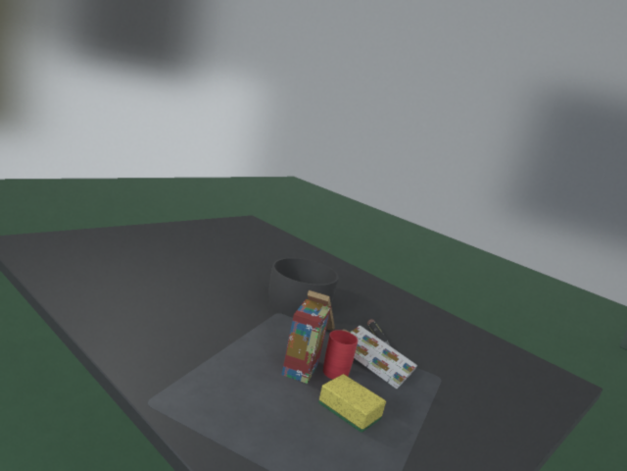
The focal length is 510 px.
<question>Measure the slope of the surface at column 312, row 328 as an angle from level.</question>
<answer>90°</answer>
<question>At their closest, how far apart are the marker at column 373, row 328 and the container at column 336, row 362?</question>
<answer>13.9 centimeters</answer>
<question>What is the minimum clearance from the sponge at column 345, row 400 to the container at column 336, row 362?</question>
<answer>3.4 centimeters</answer>
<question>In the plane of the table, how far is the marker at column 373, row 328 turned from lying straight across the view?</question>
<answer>76°</answer>
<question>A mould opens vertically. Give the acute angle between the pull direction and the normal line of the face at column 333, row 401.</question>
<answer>90°</answer>
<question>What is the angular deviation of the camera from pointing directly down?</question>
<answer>73°</answer>
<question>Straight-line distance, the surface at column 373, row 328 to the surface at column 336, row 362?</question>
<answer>24.6 centimeters</answer>
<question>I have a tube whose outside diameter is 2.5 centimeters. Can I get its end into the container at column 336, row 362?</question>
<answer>yes</answer>
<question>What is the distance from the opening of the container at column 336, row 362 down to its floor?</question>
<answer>7.6 centimeters</answer>
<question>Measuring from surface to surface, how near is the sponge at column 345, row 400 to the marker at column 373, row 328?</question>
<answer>20.8 centimeters</answer>
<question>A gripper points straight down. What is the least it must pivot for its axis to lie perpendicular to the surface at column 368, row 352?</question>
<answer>12°</answer>
